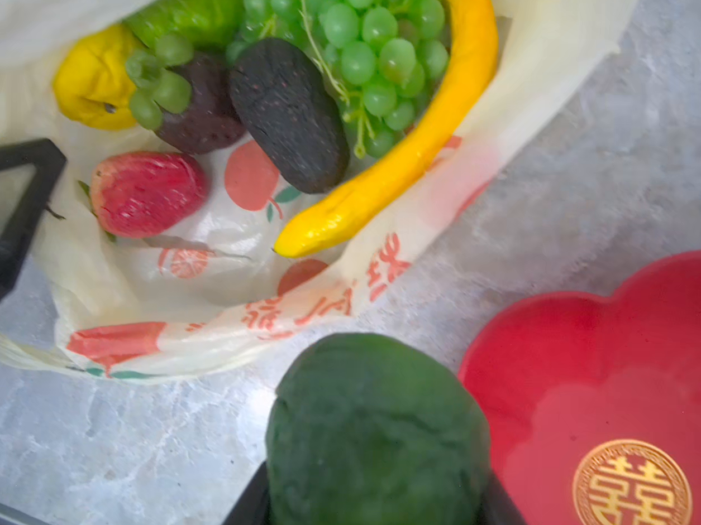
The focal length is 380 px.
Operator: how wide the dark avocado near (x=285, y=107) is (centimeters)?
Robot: I'd put it at 4.6 centimeters.
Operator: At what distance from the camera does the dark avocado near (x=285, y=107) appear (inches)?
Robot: I'd estimate 8.0 inches.
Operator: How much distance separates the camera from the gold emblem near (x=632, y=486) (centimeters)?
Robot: The camera is 21.4 centimeters from the gold emblem near (x=632, y=486).
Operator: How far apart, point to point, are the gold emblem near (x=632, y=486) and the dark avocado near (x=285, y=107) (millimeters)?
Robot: It's about 278 millimeters.
